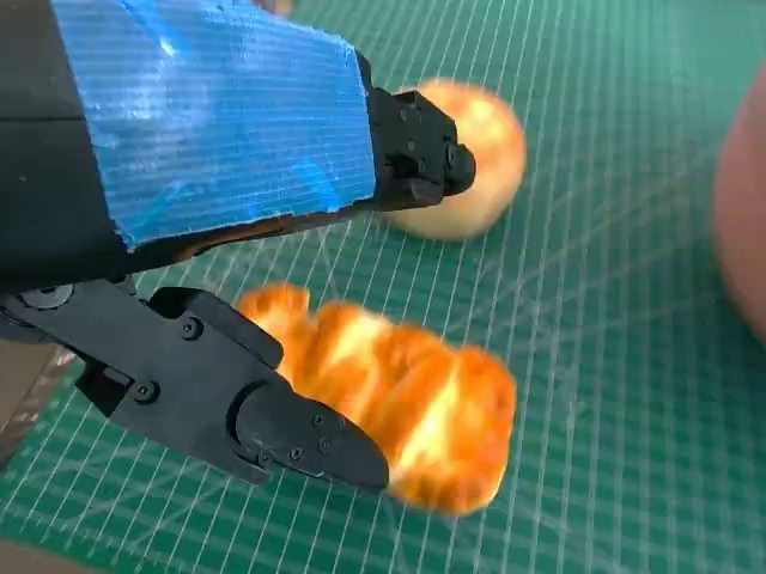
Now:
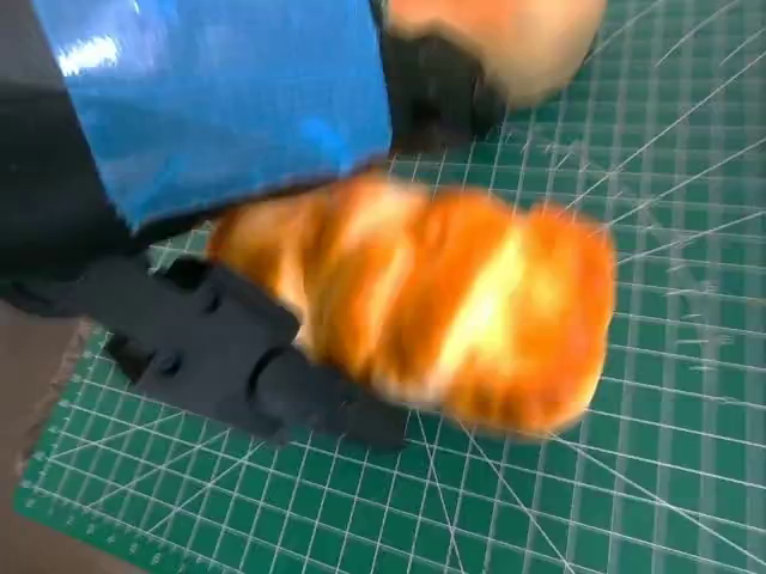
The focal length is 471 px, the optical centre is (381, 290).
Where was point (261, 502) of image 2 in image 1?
[239, 521]
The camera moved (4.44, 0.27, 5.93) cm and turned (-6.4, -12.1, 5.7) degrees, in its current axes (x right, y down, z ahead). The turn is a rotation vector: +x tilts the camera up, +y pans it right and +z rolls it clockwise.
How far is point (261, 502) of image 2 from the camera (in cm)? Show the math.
Match in image 1: (239, 521)
Lens distortion: small
Without the rotation = (239, 521) rotated by (6.4, 12.1, -5.7) degrees = (365, 459)
Shift in x = 365 - 261 = 104 px
Pixels from centre = 365 - 381 = -16 px
Depth = (focal length · move right - pixels from centre · move ahead) / shift = (471 · 4.44 - (-16) · 5.93) / 104 = (2091.24 - (-94.88)) / 104 = 2186.12 / 104 = 21.0 cm
